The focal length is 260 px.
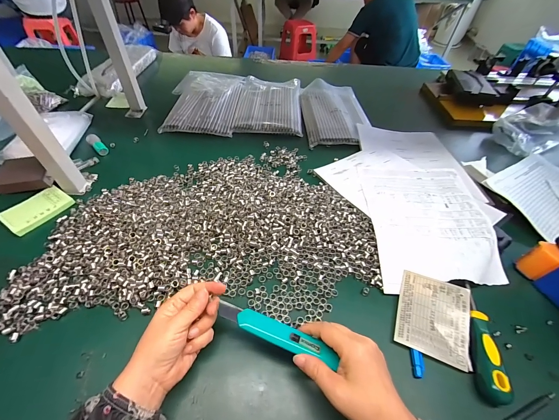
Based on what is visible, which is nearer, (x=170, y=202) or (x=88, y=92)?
(x=170, y=202)

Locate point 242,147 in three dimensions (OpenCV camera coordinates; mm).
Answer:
(-91, -153, 630)

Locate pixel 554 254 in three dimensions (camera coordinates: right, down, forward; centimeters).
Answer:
(41.8, 6.7, 38.8)

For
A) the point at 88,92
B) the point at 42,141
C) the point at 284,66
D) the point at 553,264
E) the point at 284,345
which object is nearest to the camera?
the point at 284,345

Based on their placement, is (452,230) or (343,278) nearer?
(343,278)

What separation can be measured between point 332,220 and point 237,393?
291mm

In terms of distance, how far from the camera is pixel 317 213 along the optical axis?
463 millimetres

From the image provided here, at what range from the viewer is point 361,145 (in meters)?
0.637

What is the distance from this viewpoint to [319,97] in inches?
31.21

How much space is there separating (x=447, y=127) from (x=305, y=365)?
0.828 m

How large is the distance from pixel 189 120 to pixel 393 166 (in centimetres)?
52.0

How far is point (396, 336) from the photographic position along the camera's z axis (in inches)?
13.37

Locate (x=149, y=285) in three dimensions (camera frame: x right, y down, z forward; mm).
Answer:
(-186, 108, 367)

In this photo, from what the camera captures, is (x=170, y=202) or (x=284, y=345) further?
(x=170, y=202)

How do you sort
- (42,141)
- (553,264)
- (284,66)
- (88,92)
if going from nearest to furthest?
(553,264), (42,141), (88,92), (284,66)

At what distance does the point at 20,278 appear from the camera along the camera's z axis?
0.369 m

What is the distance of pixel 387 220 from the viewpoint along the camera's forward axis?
460mm

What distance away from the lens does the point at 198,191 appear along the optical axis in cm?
51.0

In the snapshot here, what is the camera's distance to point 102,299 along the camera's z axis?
0.357m

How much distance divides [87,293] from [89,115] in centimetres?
52.2

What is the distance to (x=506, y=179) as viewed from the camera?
551mm

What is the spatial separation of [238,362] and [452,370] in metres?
0.272

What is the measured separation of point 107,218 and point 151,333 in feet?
0.841
